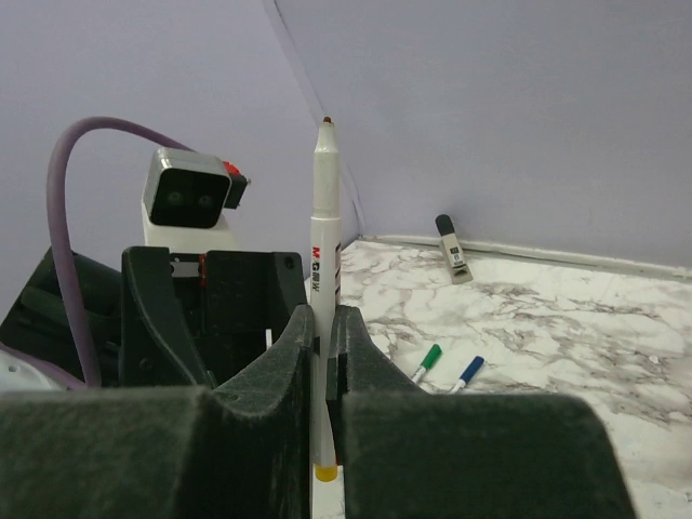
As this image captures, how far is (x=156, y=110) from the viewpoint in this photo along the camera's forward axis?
656mm

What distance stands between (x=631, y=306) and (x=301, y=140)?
2.064 ft

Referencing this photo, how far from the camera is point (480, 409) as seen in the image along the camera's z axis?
1.34 inches

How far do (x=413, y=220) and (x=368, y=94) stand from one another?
25.6cm

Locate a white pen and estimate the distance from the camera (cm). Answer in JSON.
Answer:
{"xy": [325, 227], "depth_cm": 14.0}

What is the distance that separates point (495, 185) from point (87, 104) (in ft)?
2.035

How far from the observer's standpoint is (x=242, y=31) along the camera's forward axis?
0.740 meters

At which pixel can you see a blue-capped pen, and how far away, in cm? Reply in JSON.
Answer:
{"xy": [468, 373], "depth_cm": 51.0}

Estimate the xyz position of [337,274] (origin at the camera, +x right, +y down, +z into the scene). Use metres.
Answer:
(-0.003, 0.004, 0.145)

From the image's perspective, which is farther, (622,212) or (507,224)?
(507,224)

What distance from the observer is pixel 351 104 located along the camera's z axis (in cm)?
79.6

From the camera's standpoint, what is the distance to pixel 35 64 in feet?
1.792

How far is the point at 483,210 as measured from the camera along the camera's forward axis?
72.9 centimetres

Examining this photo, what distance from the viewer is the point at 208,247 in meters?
0.262

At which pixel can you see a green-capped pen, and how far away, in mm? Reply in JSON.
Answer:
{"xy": [428, 359], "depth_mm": 550}

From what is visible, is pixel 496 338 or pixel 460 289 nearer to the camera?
pixel 496 338

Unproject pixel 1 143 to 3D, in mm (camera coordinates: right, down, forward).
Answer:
(-440, -150, 534)

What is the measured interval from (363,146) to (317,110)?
0.402 feet

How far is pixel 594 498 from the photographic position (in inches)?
1.18

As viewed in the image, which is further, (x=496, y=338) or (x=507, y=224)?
(x=507, y=224)
